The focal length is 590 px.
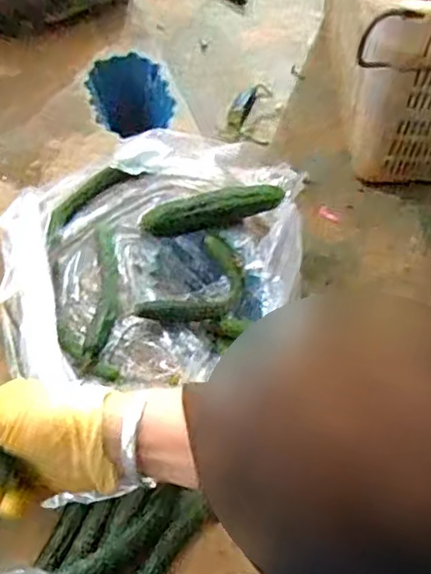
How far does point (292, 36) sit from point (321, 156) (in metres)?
0.37

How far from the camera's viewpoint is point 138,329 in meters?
0.76

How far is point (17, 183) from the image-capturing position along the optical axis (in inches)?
36.12

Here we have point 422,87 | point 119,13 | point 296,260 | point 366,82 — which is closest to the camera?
point 296,260

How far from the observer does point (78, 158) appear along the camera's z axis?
3.107ft

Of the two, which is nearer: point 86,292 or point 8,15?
point 86,292

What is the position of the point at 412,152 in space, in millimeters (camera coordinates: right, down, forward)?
(332, -226, 1058)

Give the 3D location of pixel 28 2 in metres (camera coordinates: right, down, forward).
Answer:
(-0.337, -0.504, 1.064)

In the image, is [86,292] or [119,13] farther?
[119,13]

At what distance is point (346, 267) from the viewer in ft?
3.43

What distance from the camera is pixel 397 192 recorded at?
1.11m

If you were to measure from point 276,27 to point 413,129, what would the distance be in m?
0.52

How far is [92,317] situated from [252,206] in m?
0.28

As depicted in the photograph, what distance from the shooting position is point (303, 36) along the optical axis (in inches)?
53.44

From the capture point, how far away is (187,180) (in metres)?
0.92

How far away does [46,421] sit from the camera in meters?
0.34

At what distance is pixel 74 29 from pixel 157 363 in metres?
0.71

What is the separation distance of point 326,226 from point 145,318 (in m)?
0.46

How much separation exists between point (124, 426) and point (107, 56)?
37.69 inches

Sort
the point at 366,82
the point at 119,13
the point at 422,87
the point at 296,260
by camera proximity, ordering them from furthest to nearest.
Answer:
the point at 119,13, the point at 366,82, the point at 422,87, the point at 296,260

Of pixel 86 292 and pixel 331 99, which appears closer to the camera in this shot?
pixel 86 292

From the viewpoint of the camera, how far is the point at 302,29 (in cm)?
137.2

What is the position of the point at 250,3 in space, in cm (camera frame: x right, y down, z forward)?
(7.7, -66.8, 146.3)
